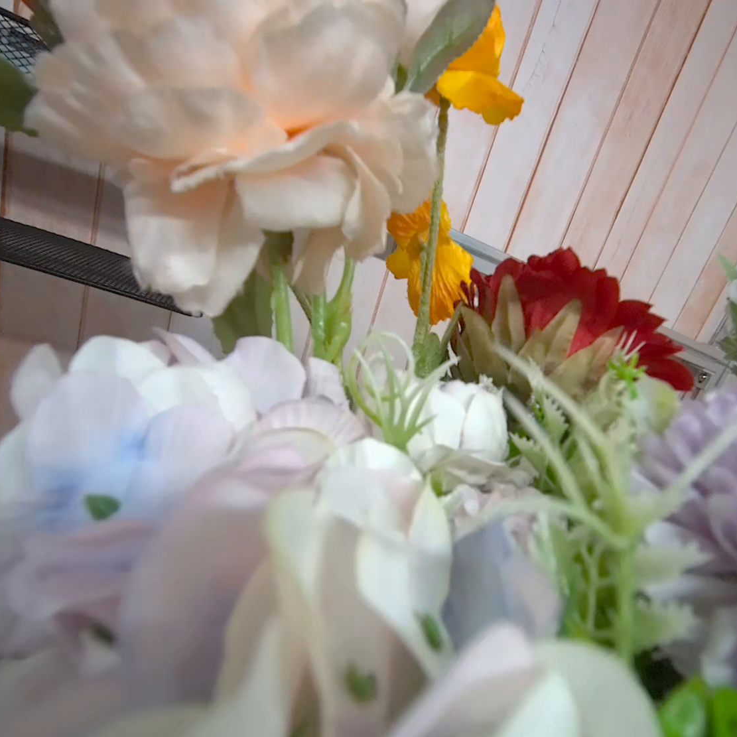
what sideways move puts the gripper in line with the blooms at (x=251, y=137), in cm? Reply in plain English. 3.3 centimeters to the left.
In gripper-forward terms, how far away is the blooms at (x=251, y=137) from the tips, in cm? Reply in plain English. 3.9 centimeters in the pointing direction.
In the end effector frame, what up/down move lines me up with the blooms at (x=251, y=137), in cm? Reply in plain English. I'd say 9.3 centimeters up.
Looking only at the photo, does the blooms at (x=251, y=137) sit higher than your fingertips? Yes.
